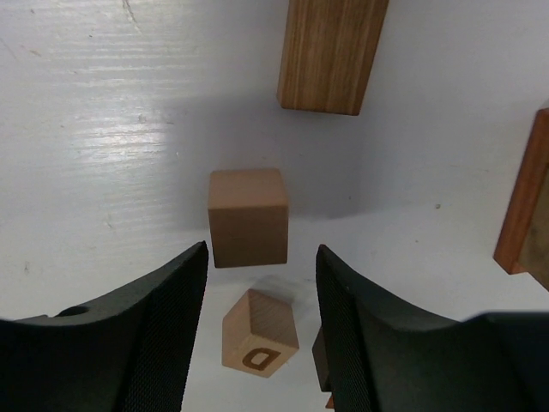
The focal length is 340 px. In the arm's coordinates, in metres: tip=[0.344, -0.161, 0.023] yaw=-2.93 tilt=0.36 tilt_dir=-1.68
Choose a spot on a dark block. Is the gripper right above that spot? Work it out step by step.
Dark block: at (319, 360)
Going straight down, the gripper lands at: (259, 248)
Gap right in the picture ~ 0.036 m
Gap up in the picture ~ -0.099 m
Picture right, in the arm's axes = (cos(yaw), sin(yaw)) = (cos(-2.93), sin(-2.93)) = (-0.978, -0.210)
Picture up, in the arm's axes = (-sin(yaw), cos(yaw)) = (0.210, -0.978)
Move = gap right * picture right + gap up * picture up = 0.036 * (-0.978, -0.210) + (-0.099) * (0.210, -0.978) = (-0.056, 0.089) m
Goal = tip + move = (0.344, -0.161) + (-0.056, 0.089) = (0.288, -0.072) m
Length of the move = sqrt((-0.056)**2 + 0.089**2) = 0.105 m
Lined up (within 0.02 m)? 0.105 >= 0.02, so no
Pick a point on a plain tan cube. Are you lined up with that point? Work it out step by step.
Plain tan cube: at (248, 216)
Going straight down, the gripper lands at: (259, 248)
Gap right in the picture ~ -0.005 m
Gap up in the picture ~ 0.026 m
Picture right, in the arm's axes = (cos(yaw), sin(yaw)) = (cos(-2.93), sin(-2.93)) = (-0.978, -0.210)
Picture up, in the arm's axes = (-sin(yaw), cos(yaw)) = (0.210, -0.978)
Move = gap right * picture right + gap up * picture up = -0.005 * (-0.978, -0.210) + 0.026 * (0.210, -0.978) = (0.010, -0.024) m
Goal = tip + move = (0.344, -0.161) + (0.010, -0.024) = (0.354, -0.185) m
Length of the move = sqrt(0.010**2 + (-0.024)**2) = 0.026 m
Lined up (within 0.02 m)? 0.026 >= 0.02, so no
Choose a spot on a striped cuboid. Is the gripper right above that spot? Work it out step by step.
Striped cuboid: at (331, 53)
Going straight down, the gripper lands at: (259, 248)
Gap right in the picture ~ 0.025 m
Gap up in the picture ~ 0.078 m
Picture right, in the arm's axes = (cos(yaw), sin(yaw)) = (cos(-2.93), sin(-2.93)) = (-0.978, -0.210)
Picture up, in the arm's axes = (-sin(yaw), cos(yaw)) = (0.210, -0.978)
Move = gap right * picture right + gap up * picture up = 0.025 * (-0.978, -0.210) + 0.078 * (0.210, -0.978) = (-0.008, -0.082) m
Goal = tip + move = (0.344, -0.161) + (-0.008, -0.082) = (0.336, -0.243) m
Length of the move = sqrt((-0.008)**2 + (-0.082)**2) = 0.082 m
Lined up (within 0.02 m)? 0.082 >= 0.02, so no
